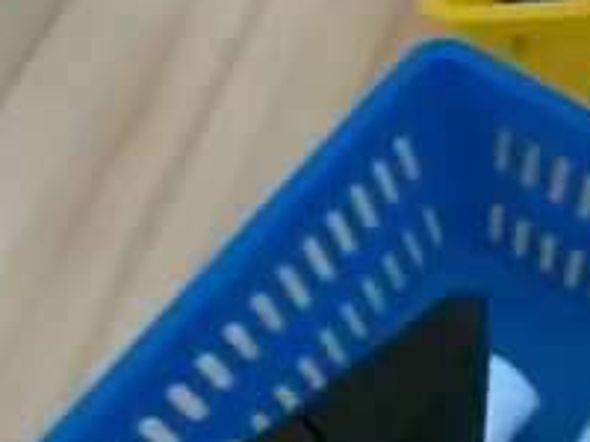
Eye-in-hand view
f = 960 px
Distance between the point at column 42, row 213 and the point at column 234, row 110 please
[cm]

Approximately 5.3 centimetres.

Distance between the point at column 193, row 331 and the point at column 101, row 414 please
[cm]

Approximately 1.9 centimetres.

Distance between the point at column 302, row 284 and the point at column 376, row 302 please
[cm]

Approximately 2.8 centimetres.

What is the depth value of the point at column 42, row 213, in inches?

Estimated at 10.3 inches.

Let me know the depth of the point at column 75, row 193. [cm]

Its depth is about 26.2 centimetres.

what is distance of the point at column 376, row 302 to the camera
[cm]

Looks like 21.3 centimetres.

